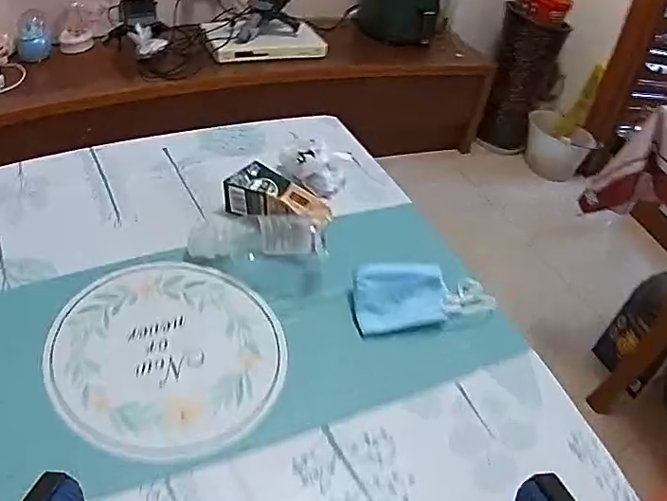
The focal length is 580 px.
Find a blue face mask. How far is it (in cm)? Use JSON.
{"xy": [391, 294], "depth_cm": 51.8}
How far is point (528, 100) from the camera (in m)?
1.940
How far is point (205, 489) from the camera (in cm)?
40.0
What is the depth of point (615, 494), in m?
0.426
